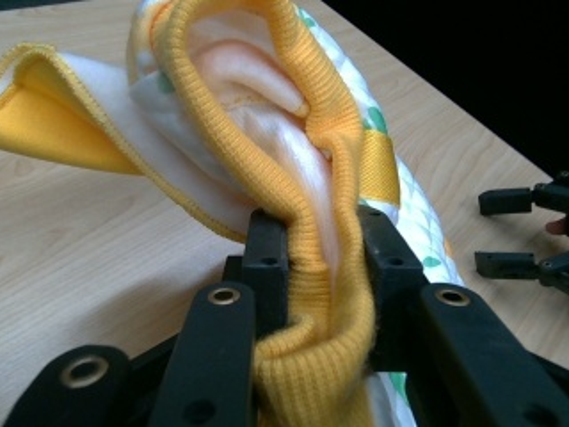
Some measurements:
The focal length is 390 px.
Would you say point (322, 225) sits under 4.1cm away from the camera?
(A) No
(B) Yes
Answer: (A) No
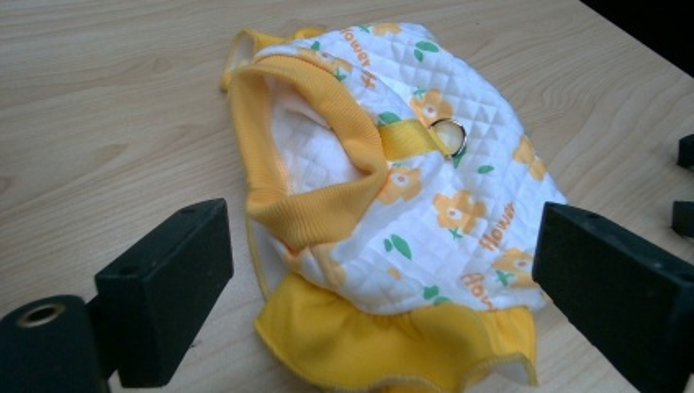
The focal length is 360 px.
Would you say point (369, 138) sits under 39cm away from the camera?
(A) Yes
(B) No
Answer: (A) Yes
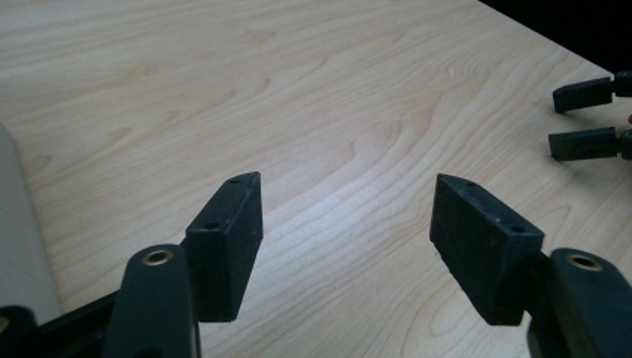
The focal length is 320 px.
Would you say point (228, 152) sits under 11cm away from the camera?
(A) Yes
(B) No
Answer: (B) No
